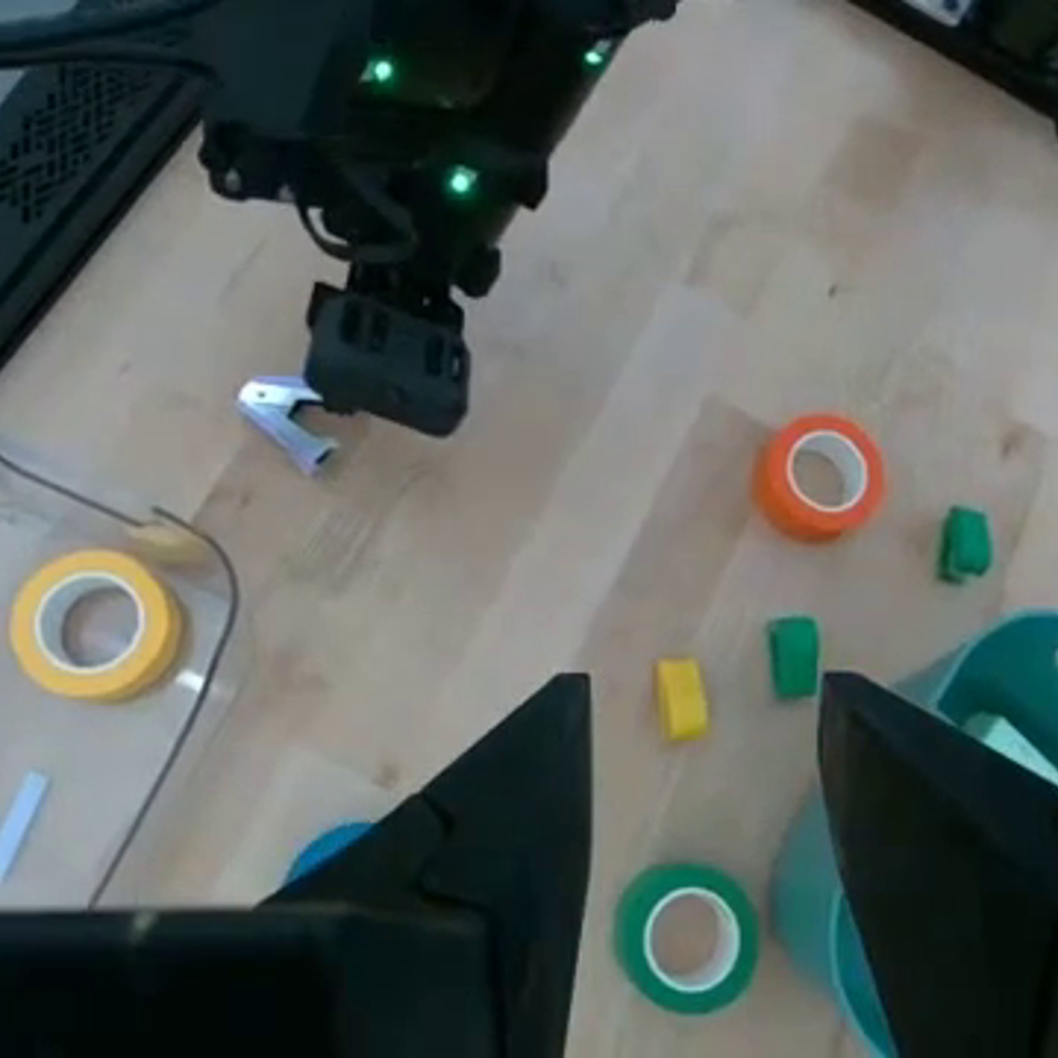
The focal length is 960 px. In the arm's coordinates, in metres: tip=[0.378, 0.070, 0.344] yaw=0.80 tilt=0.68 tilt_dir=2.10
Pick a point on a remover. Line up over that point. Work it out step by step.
Remover: pixel (286, 424)
Where the gripper would land: (479, 801)
Error right in the image ≈ -0.098 m
Error up in the image ≈ 0.167 m
Image right, in the arm's axes = (cos(yaw), sin(yaw)) = (cos(0.80), sin(0.80)) = (0.697, 0.717)
Image up, in the arm's axes = (-sin(yaw), cos(yaw)) = (-0.717, 0.697)
Move = error right × image right + error up × image up = -0.098 × (0.697, 0.717) + 0.167 × (-0.717, 0.697) = (-0.188, 0.046) m
New position = tip + move = (0.378, 0.070) + (-0.188, 0.046) = (0.190, 0.116) m
Distance to move = √((-0.188)² + 0.046²) = 0.194 m
Lined up to begin with (within 0.02 m)? 0.194 ≥ 0.02, so no
